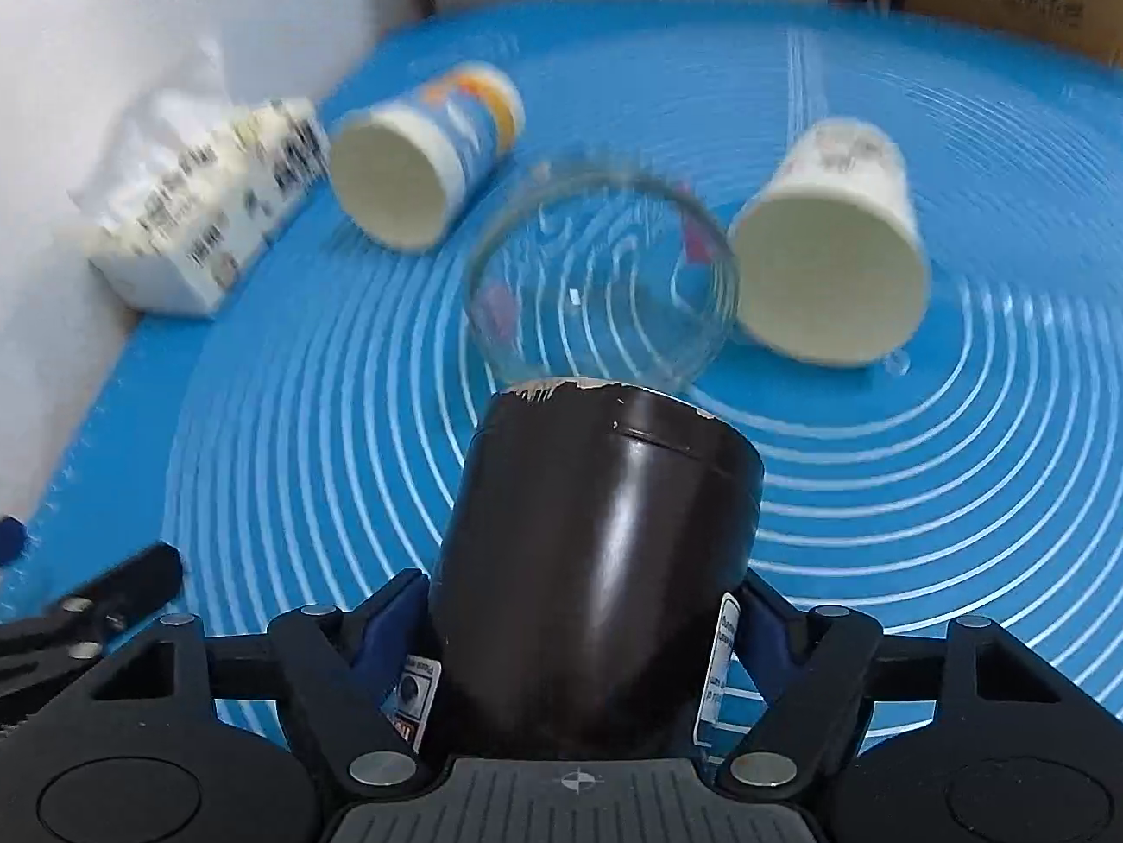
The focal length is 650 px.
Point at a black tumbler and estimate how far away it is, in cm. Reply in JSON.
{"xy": [597, 541], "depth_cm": 10.3}
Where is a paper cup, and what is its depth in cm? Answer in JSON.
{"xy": [828, 244], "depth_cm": 18.9}
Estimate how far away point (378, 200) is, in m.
0.28
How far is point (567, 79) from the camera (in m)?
0.38
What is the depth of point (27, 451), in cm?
26.5
